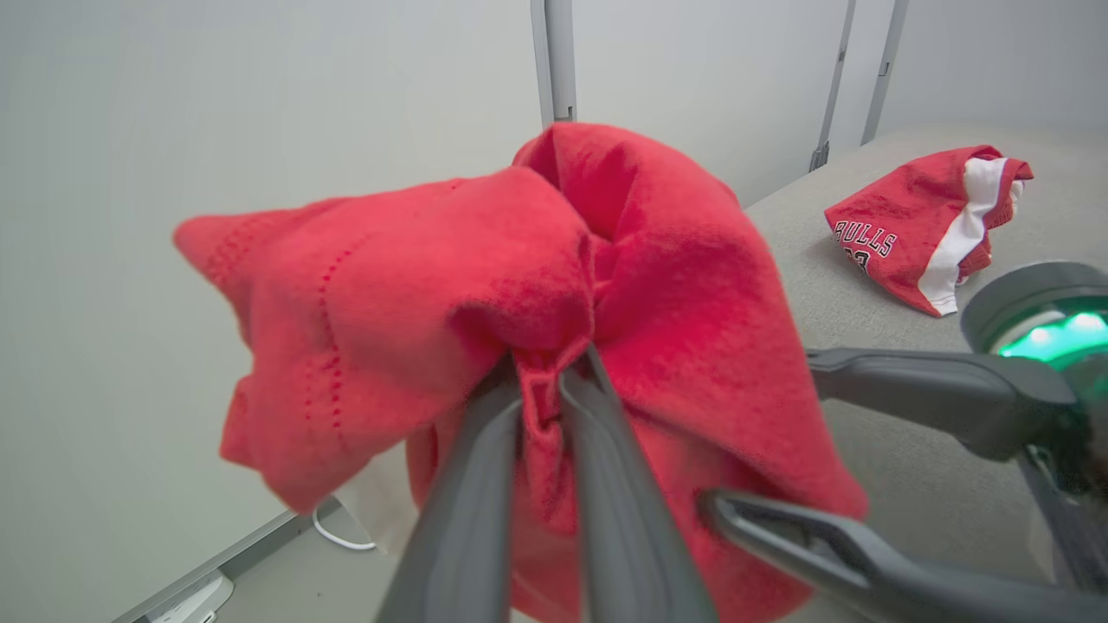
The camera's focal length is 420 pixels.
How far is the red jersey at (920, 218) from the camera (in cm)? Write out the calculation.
Physical size ≈ 15.2 cm
Opposite edges: (875, 282), (972, 146)
Apparent size = √((972 − 875)² + (282 − 146)²) = 167 px
Depth = focal length × physical size ÷ apparent size = 420 × 15.2 ÷ 167 = 38.2 cm
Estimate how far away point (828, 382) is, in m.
0.11
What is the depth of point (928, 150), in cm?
73.6
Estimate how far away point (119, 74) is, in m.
0.34
